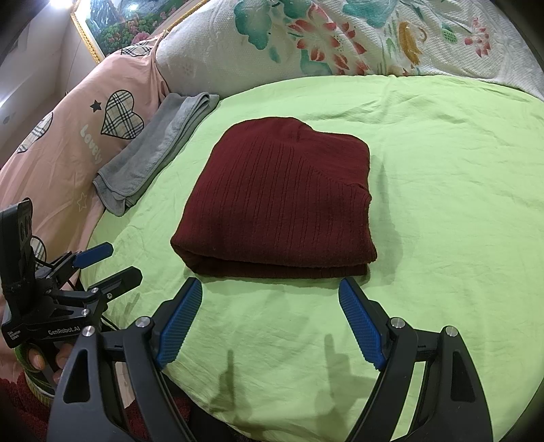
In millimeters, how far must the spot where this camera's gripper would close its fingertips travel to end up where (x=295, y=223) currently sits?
78

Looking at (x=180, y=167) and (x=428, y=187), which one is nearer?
(x=428, y=187)

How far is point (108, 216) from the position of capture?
1.674 ft

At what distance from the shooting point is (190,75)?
581 millimetres

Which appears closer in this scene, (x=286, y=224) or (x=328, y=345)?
(x=328, y=345)

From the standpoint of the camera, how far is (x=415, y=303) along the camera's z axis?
135 mm

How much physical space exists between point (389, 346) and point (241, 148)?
0.269m

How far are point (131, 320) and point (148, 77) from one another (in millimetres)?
838

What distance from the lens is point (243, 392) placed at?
0.503 ft

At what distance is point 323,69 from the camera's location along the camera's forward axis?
44.9 centimetres

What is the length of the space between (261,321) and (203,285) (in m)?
0.091

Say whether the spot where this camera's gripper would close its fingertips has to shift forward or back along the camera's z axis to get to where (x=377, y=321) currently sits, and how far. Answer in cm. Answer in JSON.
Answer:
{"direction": "back", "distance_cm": 5.3}

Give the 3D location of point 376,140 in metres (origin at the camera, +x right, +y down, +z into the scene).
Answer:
(0.178, -0.138, 0.296)

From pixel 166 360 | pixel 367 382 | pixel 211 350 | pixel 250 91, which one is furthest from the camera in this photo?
pixel 250 91

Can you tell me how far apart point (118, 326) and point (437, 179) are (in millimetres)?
527

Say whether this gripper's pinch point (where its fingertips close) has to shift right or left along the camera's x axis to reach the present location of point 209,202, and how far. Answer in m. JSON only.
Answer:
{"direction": "left", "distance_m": 0.066}

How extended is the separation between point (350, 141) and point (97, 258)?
0.372 meters

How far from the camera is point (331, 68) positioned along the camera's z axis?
1.435 feet

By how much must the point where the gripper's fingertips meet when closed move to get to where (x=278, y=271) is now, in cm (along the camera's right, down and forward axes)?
(0.9, 1.4, 8.6)

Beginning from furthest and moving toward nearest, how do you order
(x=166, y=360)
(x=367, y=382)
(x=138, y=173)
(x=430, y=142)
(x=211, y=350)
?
1. (x=138, y=173)
2. (x=430, y=142)
3. (x=211, y=350)
4. (x=367, y=382)
5. (x=166, y=360)

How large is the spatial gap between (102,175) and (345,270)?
0.750 m

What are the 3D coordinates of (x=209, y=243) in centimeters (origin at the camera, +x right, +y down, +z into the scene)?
(-6.2, 2.1, 20.9)

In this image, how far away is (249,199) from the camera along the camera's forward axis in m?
0.211

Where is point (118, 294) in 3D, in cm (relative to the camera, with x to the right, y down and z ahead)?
(-12.7, 6.0, 13.4)

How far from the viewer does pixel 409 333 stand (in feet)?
0.205

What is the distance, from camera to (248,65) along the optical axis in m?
0.500

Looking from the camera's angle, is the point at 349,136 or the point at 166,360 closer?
the point at 166,360
